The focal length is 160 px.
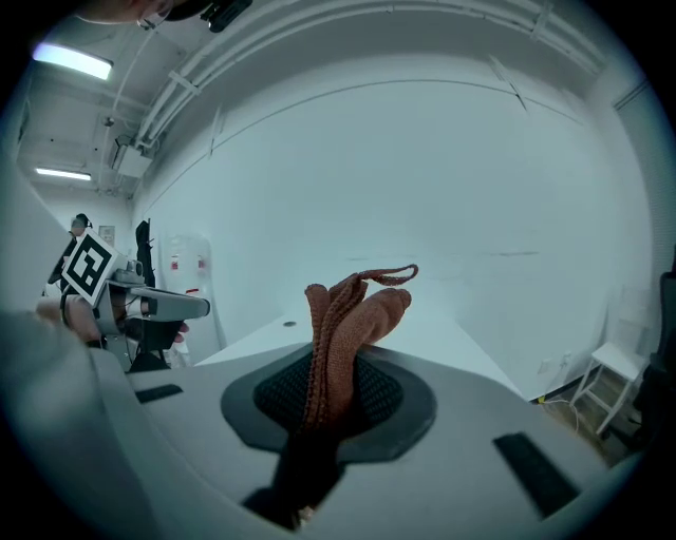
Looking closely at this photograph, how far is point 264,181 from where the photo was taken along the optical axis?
89.9 centimetres

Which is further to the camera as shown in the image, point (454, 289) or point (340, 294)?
point (454, 289)

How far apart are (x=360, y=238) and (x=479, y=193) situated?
0.631 metres

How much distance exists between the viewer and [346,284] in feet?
0.364

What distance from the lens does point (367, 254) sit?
2.445 feet

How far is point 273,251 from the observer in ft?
2.929

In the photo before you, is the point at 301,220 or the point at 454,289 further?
the point at 301,220

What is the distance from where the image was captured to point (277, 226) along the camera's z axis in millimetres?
880

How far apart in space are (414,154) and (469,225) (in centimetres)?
43.3

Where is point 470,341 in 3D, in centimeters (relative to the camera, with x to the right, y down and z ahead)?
(48.2, 27.5, 44.9)

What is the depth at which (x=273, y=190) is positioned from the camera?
2.893 ft

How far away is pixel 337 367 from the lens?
0.260ft

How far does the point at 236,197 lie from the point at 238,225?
21.0 centimetres

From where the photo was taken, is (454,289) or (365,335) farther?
(454,289)

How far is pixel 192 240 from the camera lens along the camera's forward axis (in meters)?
0.988

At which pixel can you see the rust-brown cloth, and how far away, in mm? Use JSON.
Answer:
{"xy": [344, 316], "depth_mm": 99}

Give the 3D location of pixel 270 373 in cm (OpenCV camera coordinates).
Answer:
(-3.1, 5.0, 6.3)

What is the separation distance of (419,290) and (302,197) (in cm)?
76.3
